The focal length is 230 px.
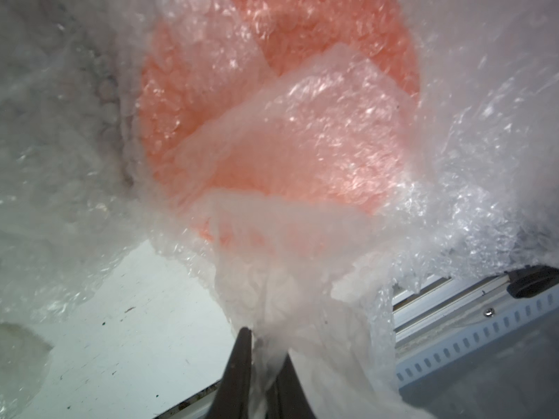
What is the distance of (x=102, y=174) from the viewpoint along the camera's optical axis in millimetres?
106

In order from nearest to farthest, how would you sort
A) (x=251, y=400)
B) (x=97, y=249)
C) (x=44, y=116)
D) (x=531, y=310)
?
(x=251, y=400) → (x=44, y=116) → (x=97, y=249) → (x=531, y=310)

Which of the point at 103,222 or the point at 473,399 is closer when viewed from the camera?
the point at 103,222

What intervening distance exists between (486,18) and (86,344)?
34.1 cm

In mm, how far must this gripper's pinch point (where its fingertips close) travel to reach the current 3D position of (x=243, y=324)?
18

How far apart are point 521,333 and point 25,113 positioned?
0.437m

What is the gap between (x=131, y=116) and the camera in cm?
10.6

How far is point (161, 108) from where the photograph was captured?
0.103 meters

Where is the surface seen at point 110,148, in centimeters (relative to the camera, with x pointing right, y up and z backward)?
(-8.2, 2.8, -10.7)

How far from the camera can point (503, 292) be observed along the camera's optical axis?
0.784 feet

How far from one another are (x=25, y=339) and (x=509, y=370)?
492 millimetres

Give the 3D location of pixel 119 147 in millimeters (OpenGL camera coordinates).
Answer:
(-79, 29, -110)

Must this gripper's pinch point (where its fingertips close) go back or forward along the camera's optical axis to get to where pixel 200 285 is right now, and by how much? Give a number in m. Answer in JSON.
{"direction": "forward", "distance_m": 0.088}

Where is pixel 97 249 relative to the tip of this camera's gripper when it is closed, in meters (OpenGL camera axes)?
(-0.087, 0.030, -0.019)

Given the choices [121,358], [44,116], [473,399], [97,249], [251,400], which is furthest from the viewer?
[473,399]

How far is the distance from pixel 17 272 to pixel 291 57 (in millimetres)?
161

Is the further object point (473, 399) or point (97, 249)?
point (473, 399)

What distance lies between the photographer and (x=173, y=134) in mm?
109

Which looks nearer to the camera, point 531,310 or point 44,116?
point 44,116

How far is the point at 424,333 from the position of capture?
0.249 meters

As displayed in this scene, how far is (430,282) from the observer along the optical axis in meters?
0.222

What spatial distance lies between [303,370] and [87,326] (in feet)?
0.627

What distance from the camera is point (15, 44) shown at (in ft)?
0.269

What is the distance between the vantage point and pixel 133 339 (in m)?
0.195

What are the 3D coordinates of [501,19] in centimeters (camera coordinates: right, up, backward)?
(11.3, 9.1, -12.8)

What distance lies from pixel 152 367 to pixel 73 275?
0.147 m

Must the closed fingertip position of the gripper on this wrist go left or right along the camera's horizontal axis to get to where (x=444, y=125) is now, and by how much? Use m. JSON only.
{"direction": "right", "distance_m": 0.101}
